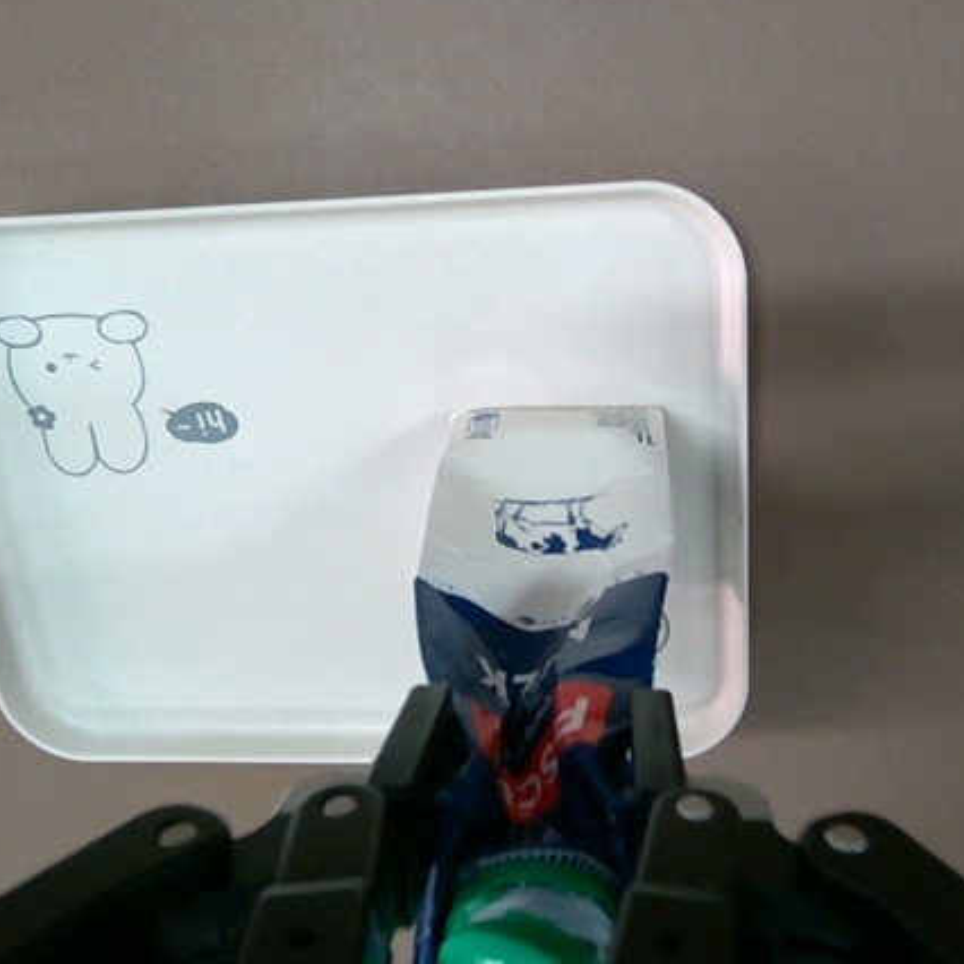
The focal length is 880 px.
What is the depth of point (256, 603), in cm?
35.1
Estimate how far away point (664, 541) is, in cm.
22.2
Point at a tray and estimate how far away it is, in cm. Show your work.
Location: (182, 410)
Opposite edges: (314, 201), (329, 762)
Size in the image = √((329 - 314)² + (762 - 201)²) = 561 px
Real size ≈ 22.6 cm
Depth = focal length · real size / size in the image = 880 · 22.6 / 561 = 35.5 cm
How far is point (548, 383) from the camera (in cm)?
31.3
